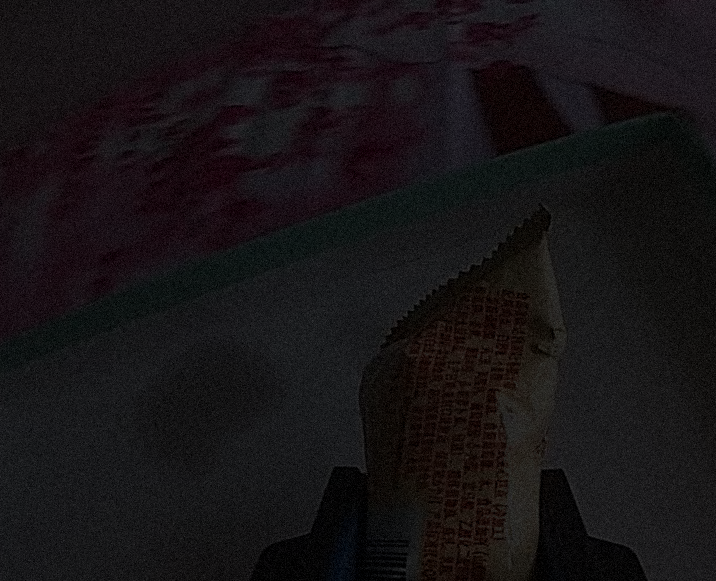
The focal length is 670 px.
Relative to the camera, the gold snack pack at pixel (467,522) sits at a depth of 0.093 metres.
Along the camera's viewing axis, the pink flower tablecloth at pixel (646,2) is 0.267 metres out.
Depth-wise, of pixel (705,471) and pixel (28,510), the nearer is pixel (705,471).
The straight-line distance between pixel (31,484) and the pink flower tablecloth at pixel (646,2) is 0.329 metres.
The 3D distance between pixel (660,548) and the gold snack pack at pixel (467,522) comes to 0.093 metres.
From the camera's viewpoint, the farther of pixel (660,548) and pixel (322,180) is pixel (322,180).
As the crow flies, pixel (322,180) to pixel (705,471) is 0.173 metres.
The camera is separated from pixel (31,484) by 0.220 metres.
